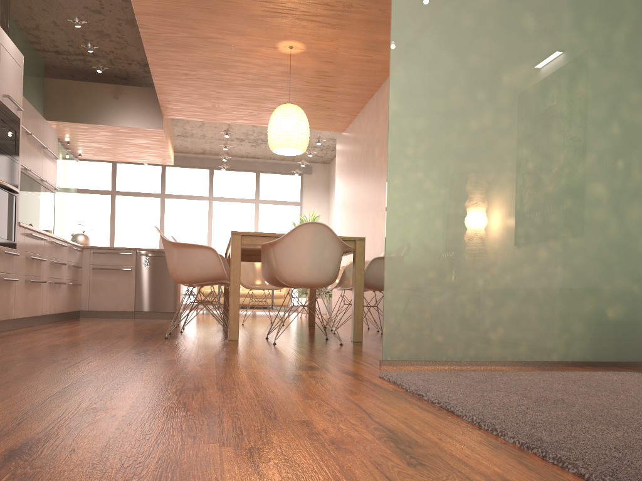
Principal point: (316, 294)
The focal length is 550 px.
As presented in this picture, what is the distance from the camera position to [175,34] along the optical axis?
17.2 ft

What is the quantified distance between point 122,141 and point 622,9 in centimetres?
713

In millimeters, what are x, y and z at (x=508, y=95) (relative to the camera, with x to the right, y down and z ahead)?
(1014, -1054, 2933)

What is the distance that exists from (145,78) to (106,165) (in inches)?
173

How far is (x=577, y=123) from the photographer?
301cm

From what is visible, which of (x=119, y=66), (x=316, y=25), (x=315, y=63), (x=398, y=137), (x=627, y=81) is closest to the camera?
(x=398, y=137)

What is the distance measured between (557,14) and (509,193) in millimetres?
1018

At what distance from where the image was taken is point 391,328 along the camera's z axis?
2.81 m

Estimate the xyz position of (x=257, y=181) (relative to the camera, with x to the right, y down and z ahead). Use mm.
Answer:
(-1331, -2512, 12372)

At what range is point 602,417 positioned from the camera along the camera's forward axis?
156cm

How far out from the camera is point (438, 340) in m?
2.86

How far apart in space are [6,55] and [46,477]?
4.32 meters

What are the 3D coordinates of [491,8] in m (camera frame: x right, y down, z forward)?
(0.92, -1.51, 2.91)

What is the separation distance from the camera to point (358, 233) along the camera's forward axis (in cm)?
717

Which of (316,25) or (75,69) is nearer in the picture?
(316,25)

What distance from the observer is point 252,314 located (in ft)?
31.7

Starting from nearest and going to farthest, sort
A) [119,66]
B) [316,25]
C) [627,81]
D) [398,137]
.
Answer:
[398,137]
[627,81]
[316,25]
[119,66]

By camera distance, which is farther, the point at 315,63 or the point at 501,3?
the point at 315,63

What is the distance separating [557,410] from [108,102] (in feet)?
24.8

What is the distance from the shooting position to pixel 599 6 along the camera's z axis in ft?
9.95

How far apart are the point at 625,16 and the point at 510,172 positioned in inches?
44.6

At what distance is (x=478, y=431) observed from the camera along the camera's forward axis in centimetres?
144

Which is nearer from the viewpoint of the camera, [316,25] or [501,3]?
[501,3]
